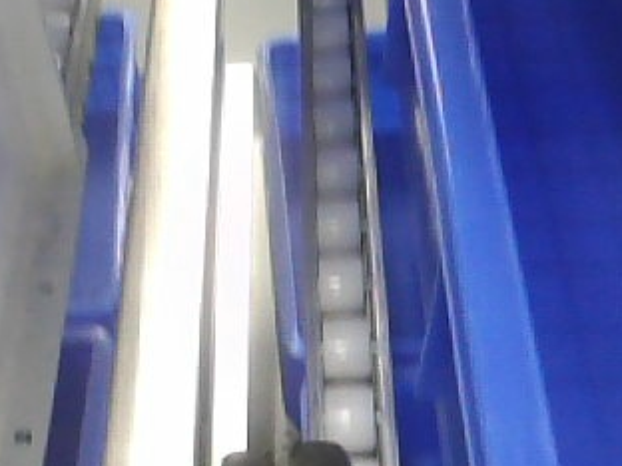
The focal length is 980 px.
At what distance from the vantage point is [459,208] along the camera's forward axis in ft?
0.891

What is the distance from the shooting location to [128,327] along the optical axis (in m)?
0.461

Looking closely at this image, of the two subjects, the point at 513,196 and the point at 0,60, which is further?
the point at 513,196

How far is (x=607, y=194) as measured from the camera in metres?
0.493

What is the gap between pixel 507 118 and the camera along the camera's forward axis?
52.7cm

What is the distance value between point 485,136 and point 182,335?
218 mm

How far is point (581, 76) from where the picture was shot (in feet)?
1.793

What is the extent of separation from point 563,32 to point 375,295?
0.691ft

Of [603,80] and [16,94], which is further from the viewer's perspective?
[603,80]

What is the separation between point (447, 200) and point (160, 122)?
313 millimetres

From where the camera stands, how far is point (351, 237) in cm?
48.2

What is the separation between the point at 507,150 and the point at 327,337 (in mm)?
145

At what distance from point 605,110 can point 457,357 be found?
12.38 inches

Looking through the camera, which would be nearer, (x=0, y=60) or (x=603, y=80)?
(x=0, y=60)

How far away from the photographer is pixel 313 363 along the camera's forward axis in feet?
1.443

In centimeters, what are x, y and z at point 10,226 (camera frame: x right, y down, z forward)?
(-12.4, -0.3, 40.6)

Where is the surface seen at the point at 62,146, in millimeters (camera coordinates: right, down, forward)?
(-118, -41, 468)

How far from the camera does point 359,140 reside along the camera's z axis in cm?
52.4

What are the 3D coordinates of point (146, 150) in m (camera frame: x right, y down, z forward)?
(-0.090, -0.045, 0.541)

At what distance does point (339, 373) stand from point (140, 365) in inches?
3.57

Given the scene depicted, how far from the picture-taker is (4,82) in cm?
37.6
